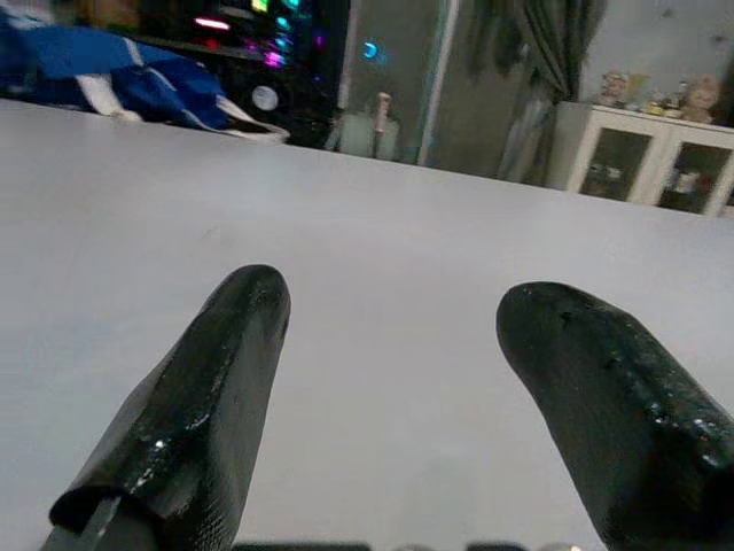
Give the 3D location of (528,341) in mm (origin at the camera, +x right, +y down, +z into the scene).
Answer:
(33, 14, 95)

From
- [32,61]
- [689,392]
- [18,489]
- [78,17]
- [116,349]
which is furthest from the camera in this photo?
[78,17]

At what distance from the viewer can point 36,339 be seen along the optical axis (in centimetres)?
20.2

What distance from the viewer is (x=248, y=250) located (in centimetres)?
32.9

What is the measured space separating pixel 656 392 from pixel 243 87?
1047mm

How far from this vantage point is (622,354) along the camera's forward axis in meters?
0.07

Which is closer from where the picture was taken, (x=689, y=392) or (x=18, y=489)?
(x=689, y=392)

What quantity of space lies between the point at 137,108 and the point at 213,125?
0.13 metres

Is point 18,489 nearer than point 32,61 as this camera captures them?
Yes

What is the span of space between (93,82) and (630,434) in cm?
93.9

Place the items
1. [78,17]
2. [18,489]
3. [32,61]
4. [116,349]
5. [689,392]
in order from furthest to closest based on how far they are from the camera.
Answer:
[78,17]
[32,61]
[116,349]
[18,489]
[689,392]

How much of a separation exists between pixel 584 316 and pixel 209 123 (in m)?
0.92

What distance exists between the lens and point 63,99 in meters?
0.79

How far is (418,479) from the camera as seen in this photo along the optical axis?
162 mm

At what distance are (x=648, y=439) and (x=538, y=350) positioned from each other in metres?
0.03

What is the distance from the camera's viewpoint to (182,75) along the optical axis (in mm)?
859

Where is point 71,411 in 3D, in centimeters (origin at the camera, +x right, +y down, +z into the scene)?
(-10.6, 5.0, 16.7)

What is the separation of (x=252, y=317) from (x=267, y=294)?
0.01 metres

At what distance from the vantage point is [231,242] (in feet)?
1.10

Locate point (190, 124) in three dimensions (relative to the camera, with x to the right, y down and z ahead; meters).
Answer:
(-0.319, -0.269, 0.843)

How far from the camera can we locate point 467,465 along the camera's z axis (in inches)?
6.65

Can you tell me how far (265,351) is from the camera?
3.43 inches

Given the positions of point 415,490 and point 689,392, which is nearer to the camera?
point 689,392
